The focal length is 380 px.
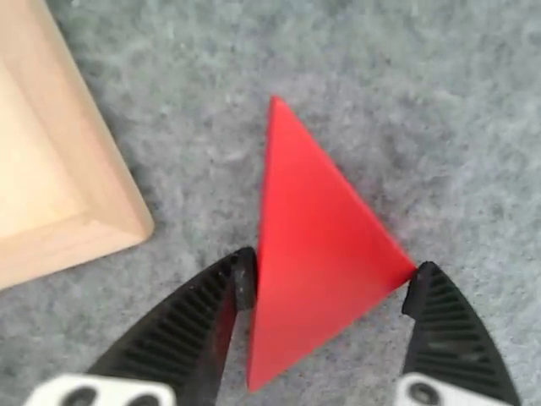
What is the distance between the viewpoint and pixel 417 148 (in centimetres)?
10.7

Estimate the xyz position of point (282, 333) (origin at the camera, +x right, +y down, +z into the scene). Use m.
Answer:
(0.001, 0.040, 0.119)

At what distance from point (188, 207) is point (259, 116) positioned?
3.2 cm

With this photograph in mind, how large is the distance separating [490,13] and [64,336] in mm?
150

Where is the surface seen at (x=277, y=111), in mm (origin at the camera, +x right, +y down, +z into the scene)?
(0, -23, 93)

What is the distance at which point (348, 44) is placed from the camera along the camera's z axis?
0.303 ft

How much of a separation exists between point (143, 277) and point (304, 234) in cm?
5.0

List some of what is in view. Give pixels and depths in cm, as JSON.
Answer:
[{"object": "red triangle", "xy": [314, 261], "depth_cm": 10.9}]

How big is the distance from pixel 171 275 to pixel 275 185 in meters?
0.044

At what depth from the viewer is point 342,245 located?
10.7cm

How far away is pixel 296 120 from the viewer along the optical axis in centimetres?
9.4

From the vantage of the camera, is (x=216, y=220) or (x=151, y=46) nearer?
(x=151, y=46)

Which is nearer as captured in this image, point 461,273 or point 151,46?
point 151,46

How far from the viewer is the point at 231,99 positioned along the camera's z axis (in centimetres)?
9.4

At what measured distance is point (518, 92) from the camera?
10.3 centimetres

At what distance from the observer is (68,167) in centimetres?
8.8

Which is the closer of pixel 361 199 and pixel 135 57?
pixel 135 57

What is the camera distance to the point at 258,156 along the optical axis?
4.00 inches
